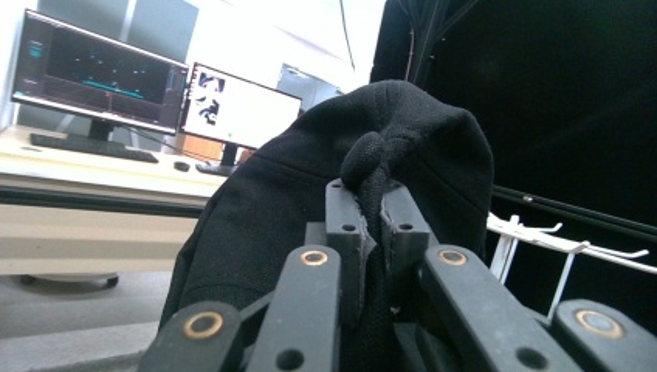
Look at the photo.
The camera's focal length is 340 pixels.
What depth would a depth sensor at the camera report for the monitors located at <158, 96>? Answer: 1.55 m.
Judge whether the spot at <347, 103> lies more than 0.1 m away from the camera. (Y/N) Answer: Y.
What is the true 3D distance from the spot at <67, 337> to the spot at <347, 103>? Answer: 1.67 m.
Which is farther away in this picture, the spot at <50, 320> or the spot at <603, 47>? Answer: The spot at <50, 320>.
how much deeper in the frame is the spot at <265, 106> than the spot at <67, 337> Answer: 0.48 m.
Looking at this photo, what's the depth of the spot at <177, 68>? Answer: 1.56 m.
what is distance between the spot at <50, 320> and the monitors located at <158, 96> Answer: 1.05 m.
